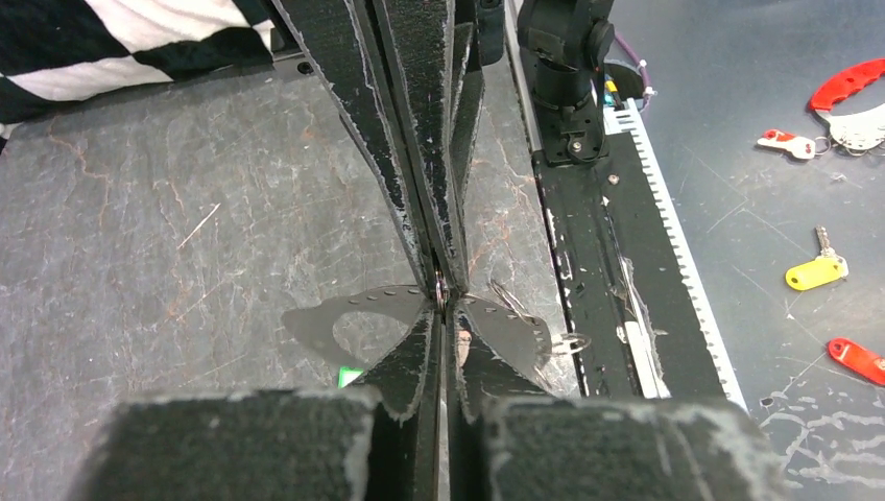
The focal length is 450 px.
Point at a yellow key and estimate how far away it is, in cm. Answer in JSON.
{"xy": [821, 270], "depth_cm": 41.0}
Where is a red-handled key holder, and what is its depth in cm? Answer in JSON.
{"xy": [850, 354], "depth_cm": 37.6}
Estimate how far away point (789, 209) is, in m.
0.445
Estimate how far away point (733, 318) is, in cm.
40.5
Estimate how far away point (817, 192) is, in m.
0.449
